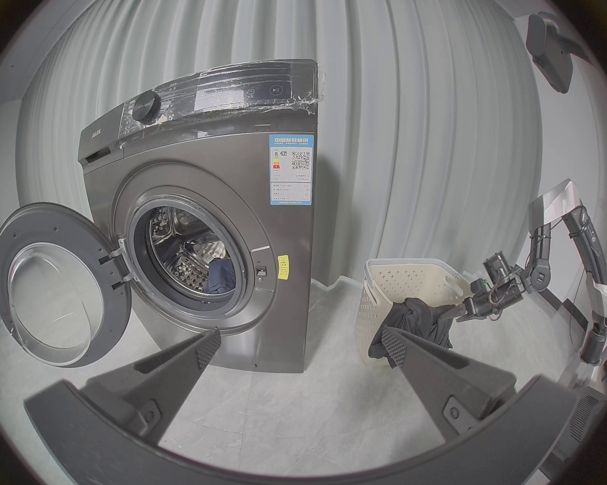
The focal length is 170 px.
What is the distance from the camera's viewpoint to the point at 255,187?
0.26 meters

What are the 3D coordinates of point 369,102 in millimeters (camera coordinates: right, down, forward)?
(317, -666, 659)

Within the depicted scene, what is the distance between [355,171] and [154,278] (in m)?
0.92

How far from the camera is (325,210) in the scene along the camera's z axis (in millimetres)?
839

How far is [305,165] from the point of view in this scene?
0.826 ft

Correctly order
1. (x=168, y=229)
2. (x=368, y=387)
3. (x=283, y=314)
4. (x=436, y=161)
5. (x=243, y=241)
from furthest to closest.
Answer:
(x=436, y=161)
(x=168, y=229)
(x=368, y=387)
(x=283, y=314)
(x=243, y=241)

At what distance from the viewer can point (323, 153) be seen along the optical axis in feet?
2.46

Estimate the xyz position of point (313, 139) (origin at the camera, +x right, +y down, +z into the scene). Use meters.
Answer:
(0.015, -0.155, 0.235)

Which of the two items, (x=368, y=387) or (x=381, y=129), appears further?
(x=381, y=129)

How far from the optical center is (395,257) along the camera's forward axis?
0.95 meters

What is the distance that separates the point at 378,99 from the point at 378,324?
3.080ft

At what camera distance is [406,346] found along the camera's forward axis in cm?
6.9

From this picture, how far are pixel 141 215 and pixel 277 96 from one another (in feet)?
1.15

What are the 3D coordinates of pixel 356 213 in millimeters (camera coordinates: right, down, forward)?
(286, -159, 904)

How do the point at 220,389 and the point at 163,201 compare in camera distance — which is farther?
the point at 220,389

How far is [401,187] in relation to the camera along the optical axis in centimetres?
81.6

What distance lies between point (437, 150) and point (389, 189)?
15.54 inches

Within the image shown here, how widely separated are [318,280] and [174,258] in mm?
772

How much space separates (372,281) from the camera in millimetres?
510

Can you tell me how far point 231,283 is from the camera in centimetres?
52.1

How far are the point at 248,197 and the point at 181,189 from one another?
0.452ft

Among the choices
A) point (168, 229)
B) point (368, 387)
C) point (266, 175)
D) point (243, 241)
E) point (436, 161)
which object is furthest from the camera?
point (436, 161)

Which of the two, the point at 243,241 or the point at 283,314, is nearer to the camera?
the point at 243,241
